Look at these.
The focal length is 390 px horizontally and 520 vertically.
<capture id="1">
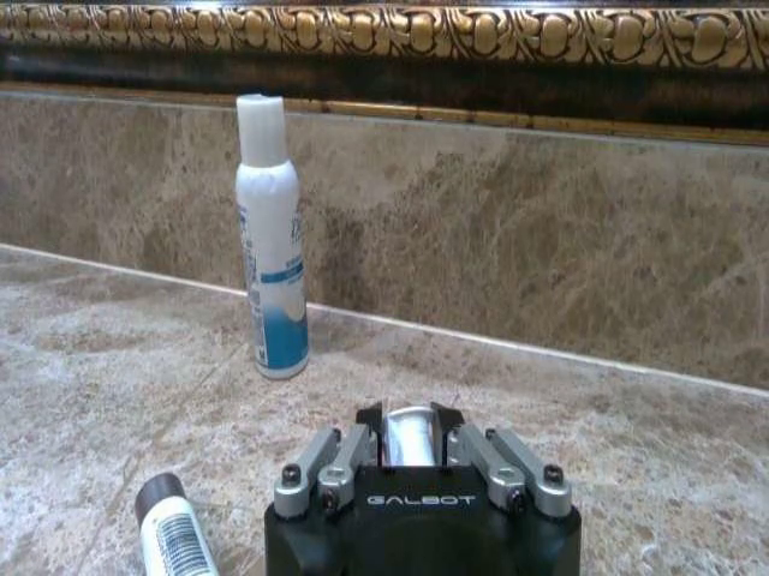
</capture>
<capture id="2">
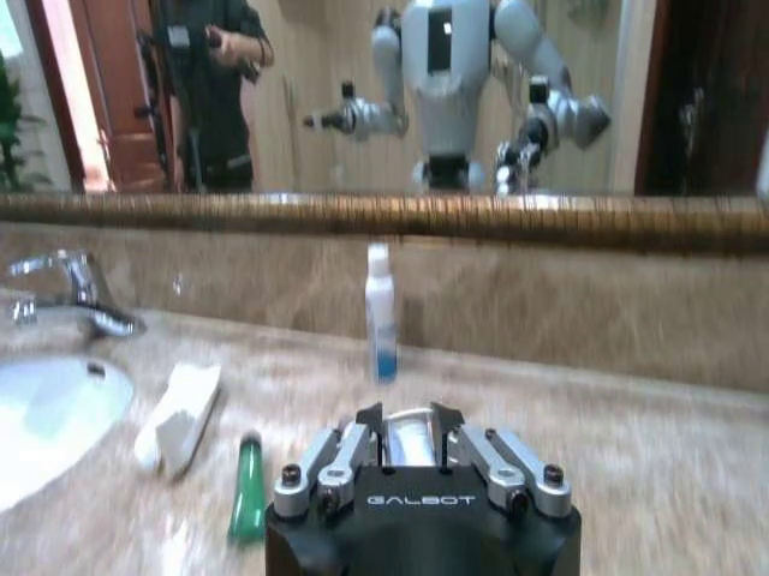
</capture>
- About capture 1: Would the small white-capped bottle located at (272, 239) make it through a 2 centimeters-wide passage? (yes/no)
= no
